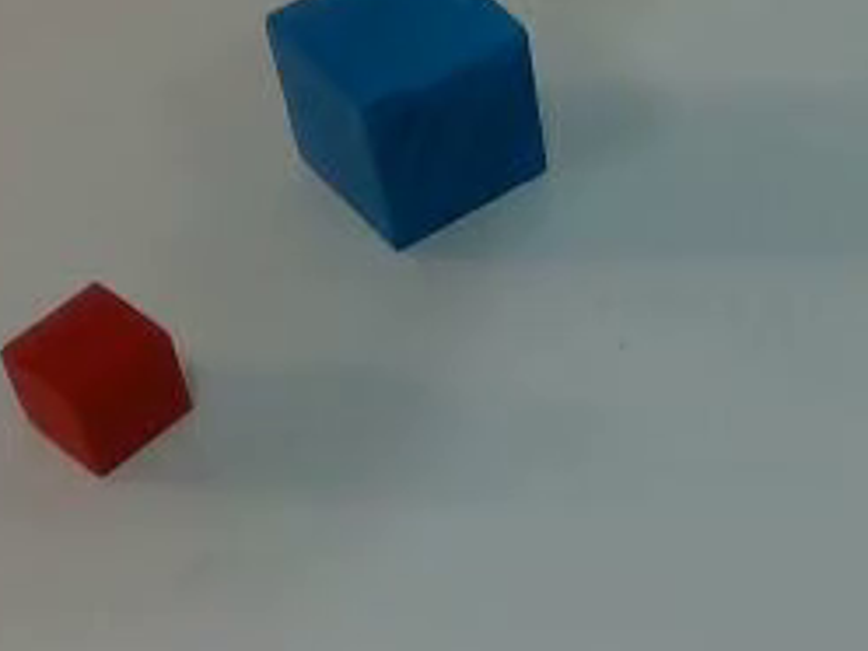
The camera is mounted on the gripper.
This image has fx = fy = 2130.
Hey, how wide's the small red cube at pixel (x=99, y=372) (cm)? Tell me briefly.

About 3.8 centimetres, judging by the image.

